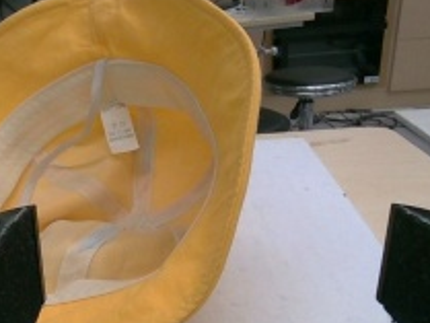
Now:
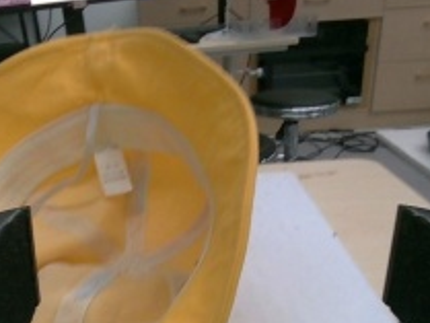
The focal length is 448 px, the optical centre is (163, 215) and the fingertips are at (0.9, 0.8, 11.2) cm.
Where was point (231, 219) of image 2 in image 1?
[233, 158]
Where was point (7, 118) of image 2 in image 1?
[12, 75]
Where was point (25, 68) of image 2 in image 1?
[30, 24]
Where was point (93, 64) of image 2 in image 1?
[98, 18]
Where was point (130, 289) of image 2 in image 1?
[136, 242]
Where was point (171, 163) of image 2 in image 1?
[178, 120]
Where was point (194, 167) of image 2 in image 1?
[198, 116]
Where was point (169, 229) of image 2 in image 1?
[176, 187]
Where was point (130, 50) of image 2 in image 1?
[135, 1]
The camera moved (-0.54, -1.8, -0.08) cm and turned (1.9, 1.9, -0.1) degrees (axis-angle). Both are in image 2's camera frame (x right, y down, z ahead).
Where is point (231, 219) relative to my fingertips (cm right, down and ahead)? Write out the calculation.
Same point in image 1: (233, 158)
Lens distortion: small
Without the rotation = (233, 158) rotated by (-1.9, -1.9, 0.1) degrees = (218, 173)
Parallax in y = 173 - 219 = -46 px
Pixels from centre = 173 - 215 = -42 px
Depth = (focal length * move down - pixels from centre * move ahead) / parallax = (448 * (-1.8) - (-42) * (-0.08)) / (-46) = (-806.4 - 3.36) / (-46) = -809.76 / (-46) = 17.6 cm
Right of the camera = (x - centre x) * depth / focal length = (231 - 163) * 17.6 / 448 = 2.7 cm
Down from the camera = (y - centre y) * depth / focal length = (219 - 215) * 17.6 / 448 = 0.2 cm
From the fingertips = (right, down, depth) - fingertips = (2.7, 0.2, 17.6) - (0.9, 0.8, 11.2) = (1.8, -0.6, 6.4) cm
If I closed now, would that point be between the fingertips? no
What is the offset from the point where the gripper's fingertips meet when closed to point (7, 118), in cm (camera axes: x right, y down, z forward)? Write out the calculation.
Same point in image 1: (12, 75)
Lens distortion: small
Without the rotation = (12, 75) rotated by (-1.9, -1.9, 0.1) degrees = (-3, 89)
Parallax in y = 89 - 118 = -29 px
Pixels from centre = 89 - 215 = -126 px
Depth = (focal length * move down - pixels from centre * move ahead) / parallax = (448 * (-1.8) - (-126) * (-0.08)) / (-29) = (-806.4 - 10.08) / (-29) = -816.48 / (-29) = 28.2 cm
Right of the camera = (x - centre x) * depth / focal length = (7 - 163) * 28.2 / 448 = -9.8 cm
Down from the camera = (y - centre y) * depth / focal length = (118 - 215) * 28.2 / 448 = -6.1 cm
From the fingertips = (right, down, depth) - fingertips = (-9.8, -6.1, 28.2) - (0.9, 0.8, 11.2) = (-10.7, -6.9, 17.0) cm
If I closed now, would that point be between the fingertips? no
